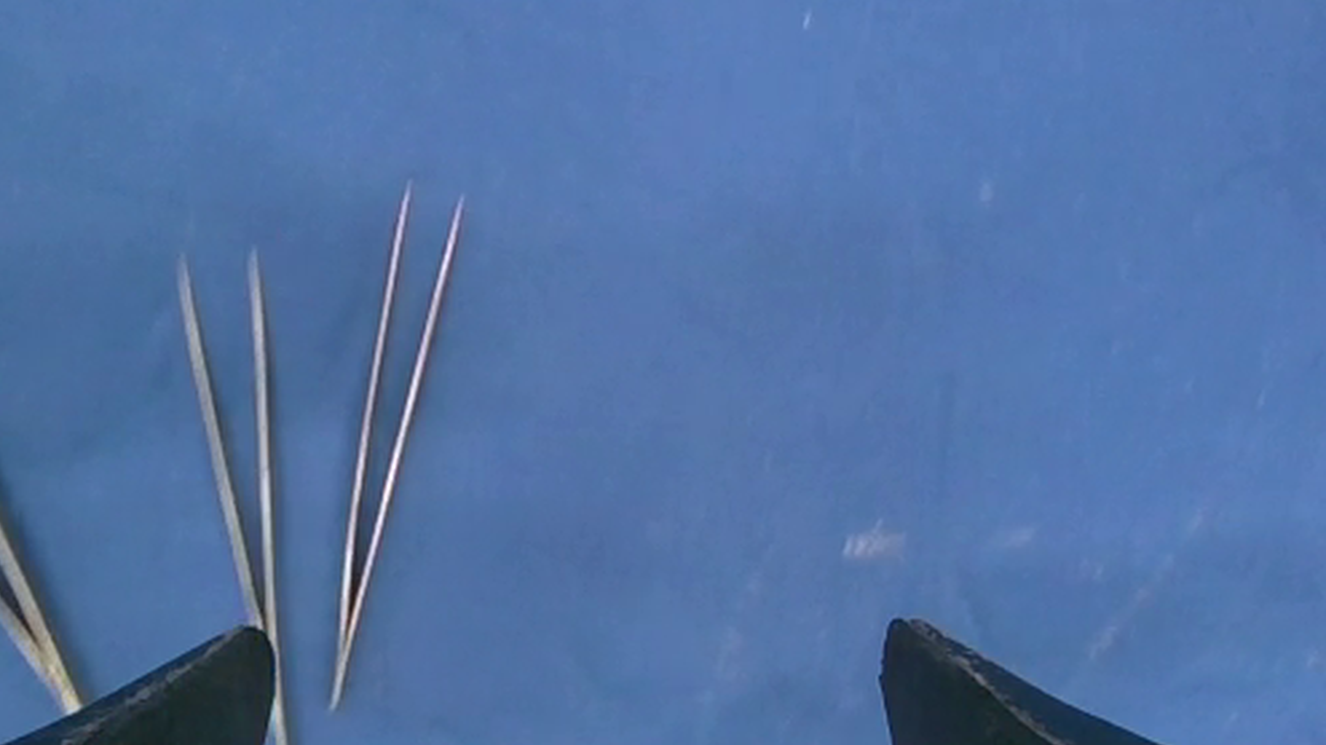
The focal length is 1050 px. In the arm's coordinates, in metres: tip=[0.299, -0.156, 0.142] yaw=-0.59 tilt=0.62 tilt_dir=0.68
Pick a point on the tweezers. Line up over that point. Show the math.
Tweezers: at (14, 604)
Going straight down, the gripper lands at: (497, 446)
Gap right in the image ≈ -0.116 m
Gap up in the image ≈ -0.035 m
Image right, in the arm's axes = (cos(yaw), sin(yaw)) = (cos(-0.59), sin(-0.59)) = (0.831, -0.556)
Image up, in the arm's axes = (-sin(yaw), cos(yaw)) = (0.556, 0.831)
Move = gap right * image right + gap up * image up = -0.116 * (0.831, -0.556) + (-0.035) * (0.556, 0.831) = (-0.116, 0.035) m
Goal = tip + move = (0.299, -0.156) + (-0.116, 0.035) = (0.183, -0.121) m
Length of the move = sqrt((-0.116)^2 + 0.035^2) = 0.121 m
Lined up before the move (within 0.02 m)? 0.121 >= 0.02, so no
